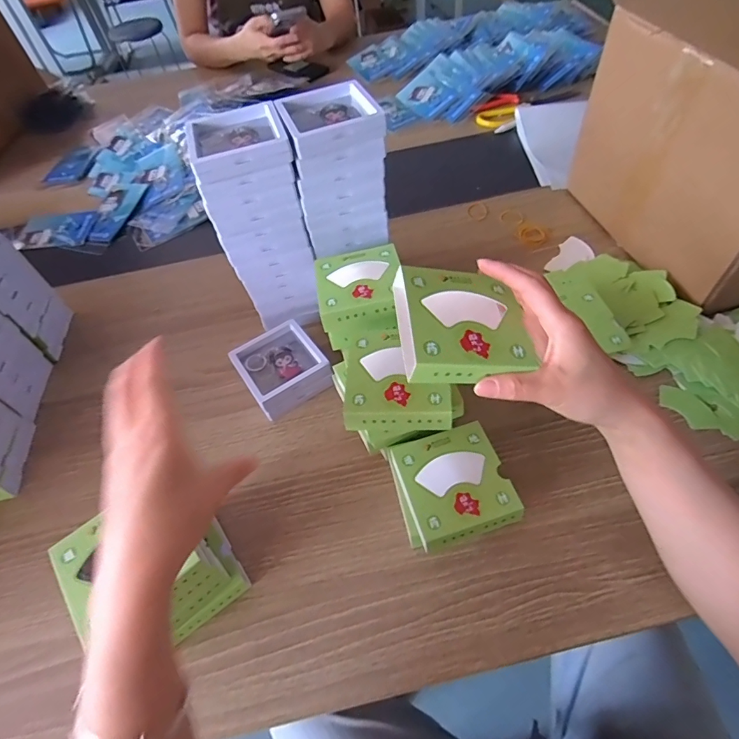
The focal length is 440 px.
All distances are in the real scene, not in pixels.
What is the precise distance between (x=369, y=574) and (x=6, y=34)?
1.292 m

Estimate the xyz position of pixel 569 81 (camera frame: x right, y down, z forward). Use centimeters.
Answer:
(40.6, -58.5, 89.1)

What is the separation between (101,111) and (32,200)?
0.389 metres

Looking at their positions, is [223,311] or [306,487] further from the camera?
[223,311]

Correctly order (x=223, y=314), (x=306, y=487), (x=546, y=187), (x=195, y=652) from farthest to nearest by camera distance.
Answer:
1. (x=546, y=187)
2. (x=223, y=314)
3. (x=306, y=487)
4. (x=195, y=652)

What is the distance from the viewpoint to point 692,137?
44.3 centimetres

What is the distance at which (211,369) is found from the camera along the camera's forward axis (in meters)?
0.563

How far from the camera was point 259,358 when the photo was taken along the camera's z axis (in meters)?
0.514

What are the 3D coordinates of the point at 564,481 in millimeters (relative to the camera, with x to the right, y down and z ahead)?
(194, 112, 435)

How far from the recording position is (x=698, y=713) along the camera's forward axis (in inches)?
19.00

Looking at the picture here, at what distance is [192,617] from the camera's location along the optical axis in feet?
1.201

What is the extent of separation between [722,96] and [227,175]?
1.512 feet

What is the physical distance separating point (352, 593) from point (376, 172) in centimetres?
40.1

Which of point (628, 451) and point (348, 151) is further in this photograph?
point (348, 151)

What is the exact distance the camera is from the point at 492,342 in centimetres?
30.7

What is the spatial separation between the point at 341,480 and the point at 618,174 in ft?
1.706

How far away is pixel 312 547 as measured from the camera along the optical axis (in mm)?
417

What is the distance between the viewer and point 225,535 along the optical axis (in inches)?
16.98

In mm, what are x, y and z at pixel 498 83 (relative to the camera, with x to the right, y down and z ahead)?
(258, -572, 877)

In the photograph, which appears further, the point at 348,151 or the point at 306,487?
the point at 306,487

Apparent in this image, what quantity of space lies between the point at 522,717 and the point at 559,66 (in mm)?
1337

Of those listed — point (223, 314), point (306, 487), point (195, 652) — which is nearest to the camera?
point (195, 652)

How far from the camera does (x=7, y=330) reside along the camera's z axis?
509 mm
